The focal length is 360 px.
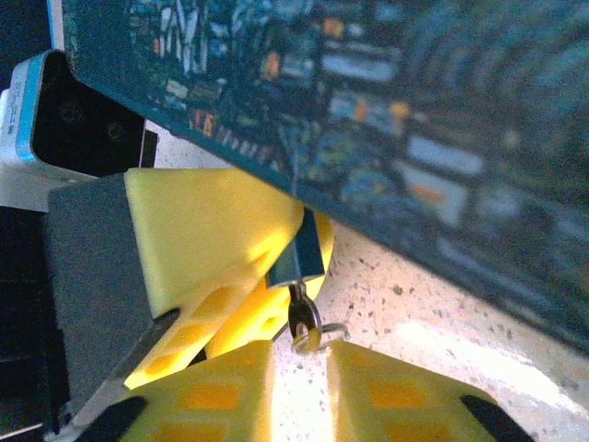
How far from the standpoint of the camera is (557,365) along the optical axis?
0.09 meters

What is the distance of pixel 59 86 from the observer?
0.13m

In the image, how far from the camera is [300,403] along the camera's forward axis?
170 millimetres

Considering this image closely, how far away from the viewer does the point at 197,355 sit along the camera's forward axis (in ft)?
0.34

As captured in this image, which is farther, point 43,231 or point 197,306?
point 43,231

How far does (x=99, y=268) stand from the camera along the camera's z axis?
0.08m

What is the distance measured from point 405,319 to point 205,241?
0.254 feet

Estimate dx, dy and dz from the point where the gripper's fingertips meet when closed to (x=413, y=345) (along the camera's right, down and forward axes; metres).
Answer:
(0.038, 0.006, 0.027)

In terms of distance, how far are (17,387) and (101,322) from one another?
0.04 meters

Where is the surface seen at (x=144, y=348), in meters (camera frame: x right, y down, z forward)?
(-0.031, 0.026, 0.074)

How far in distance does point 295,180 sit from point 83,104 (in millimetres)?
122

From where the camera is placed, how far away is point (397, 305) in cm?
12.3

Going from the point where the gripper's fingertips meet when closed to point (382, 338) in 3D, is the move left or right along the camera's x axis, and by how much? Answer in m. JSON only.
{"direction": "right", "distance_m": 0.030}

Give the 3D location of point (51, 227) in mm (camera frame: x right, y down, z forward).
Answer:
(-63, 1, 92)

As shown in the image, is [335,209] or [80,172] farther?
[80,172]

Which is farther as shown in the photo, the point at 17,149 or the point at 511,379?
the point at 17,149

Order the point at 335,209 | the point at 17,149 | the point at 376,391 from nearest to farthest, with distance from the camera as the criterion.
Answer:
1. the point at 335,209
2. the point at 376,391
3. the point at 17,149

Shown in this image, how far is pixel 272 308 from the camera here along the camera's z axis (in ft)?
0.34

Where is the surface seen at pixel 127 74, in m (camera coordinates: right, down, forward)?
(-0.037, -0.033, 0.079)

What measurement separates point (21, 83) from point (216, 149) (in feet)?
0.37

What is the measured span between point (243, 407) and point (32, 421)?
7.2 cm

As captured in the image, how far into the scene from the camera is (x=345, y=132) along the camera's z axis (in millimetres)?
44

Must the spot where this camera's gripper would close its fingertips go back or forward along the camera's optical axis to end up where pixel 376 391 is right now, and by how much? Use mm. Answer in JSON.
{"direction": "back", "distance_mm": 25}

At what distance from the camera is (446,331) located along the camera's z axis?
0.362 ft

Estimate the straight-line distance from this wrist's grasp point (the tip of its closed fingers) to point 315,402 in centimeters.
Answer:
8.3

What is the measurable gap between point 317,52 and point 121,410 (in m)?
0.06

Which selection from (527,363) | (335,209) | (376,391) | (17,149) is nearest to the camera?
(335,209)
